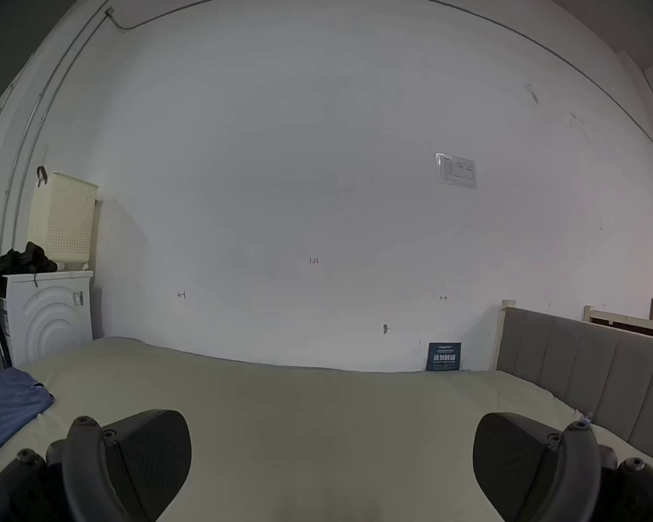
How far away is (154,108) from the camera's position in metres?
1.184

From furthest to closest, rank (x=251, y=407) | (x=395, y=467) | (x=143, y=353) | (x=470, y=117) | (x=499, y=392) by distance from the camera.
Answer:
1. (x=470, y=117)
2. (x=143, y=353)
3. (x=499, y=392)
4. (x=251, y=407)
5. (x=395, y=467)

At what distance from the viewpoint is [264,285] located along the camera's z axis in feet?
3.625

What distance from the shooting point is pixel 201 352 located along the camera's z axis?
1094 millimetres

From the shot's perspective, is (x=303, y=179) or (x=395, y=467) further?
(x=303, y=179)

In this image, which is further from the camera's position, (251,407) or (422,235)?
(422,235)

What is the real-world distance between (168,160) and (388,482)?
1.605 metres

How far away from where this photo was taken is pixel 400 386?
33.64 inches

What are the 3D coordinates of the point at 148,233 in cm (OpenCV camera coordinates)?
(-93.3, -17.0, 113.6)

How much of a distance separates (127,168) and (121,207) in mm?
239

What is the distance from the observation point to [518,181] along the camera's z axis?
110.3 cm

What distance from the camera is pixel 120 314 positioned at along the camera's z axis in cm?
111.6

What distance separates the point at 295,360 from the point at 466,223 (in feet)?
3.388

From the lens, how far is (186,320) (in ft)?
3.626

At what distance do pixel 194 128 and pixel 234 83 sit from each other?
34.2cm

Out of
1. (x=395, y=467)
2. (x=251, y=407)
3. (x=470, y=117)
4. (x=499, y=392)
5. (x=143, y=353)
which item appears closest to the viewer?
(x=395, y=467)

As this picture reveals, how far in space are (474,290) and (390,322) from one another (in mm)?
445

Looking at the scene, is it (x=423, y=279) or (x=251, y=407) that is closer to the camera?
(x=251, y=407)

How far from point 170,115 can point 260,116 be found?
0.588 metres

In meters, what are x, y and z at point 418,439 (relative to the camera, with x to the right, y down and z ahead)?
(0.228, 0.440, 0.497)

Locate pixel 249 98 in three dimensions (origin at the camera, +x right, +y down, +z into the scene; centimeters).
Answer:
(-41.5, -88.5, 116.4)

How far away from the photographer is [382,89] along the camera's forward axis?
1145 mm

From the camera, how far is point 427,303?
1.084m
